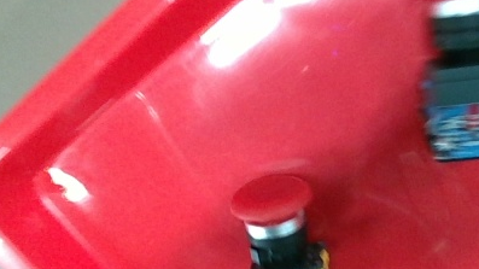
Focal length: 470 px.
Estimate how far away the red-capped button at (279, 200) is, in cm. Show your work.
Physical size ≈ 3.7 cm
Endpoints: (232, 200), (309, 200)
Apparent size = 309 - 232 = 77 px
Depth = focal length × physical size / apparent size = 470 × 3.7 / 77 = 22.6 cm
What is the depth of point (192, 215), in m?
0.248
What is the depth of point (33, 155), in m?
0.235
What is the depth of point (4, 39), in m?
0.235
